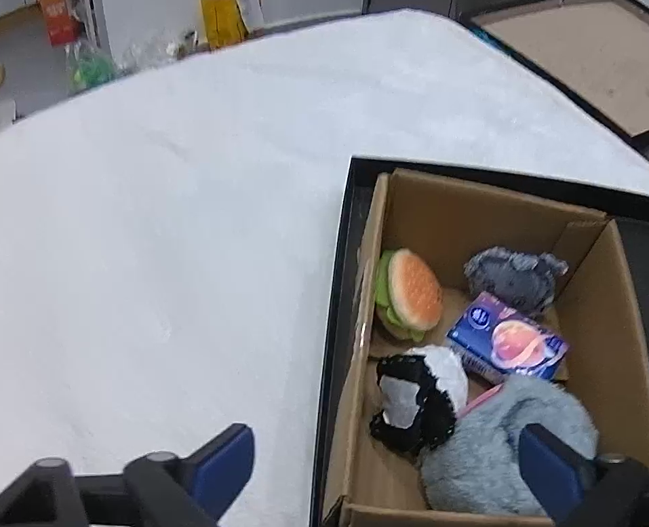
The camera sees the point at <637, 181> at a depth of 45.7 cm.
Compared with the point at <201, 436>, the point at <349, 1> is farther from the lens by 131.8 cm.
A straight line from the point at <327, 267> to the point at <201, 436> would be 15.8 cm long.
